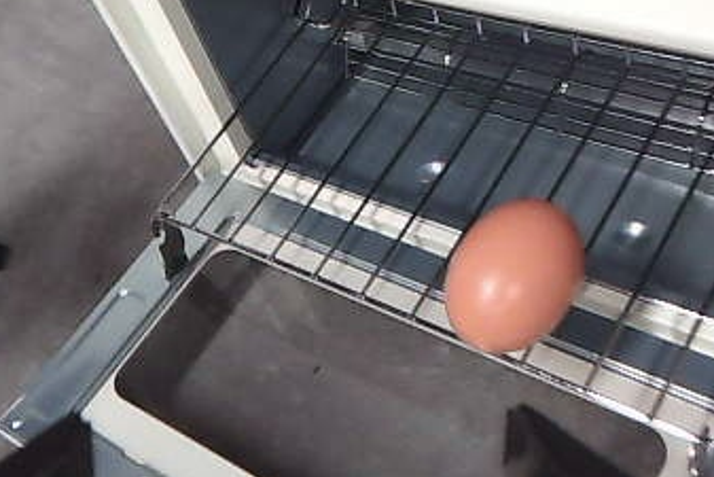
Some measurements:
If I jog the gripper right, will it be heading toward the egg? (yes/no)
yes
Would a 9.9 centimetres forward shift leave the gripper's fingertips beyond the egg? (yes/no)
no
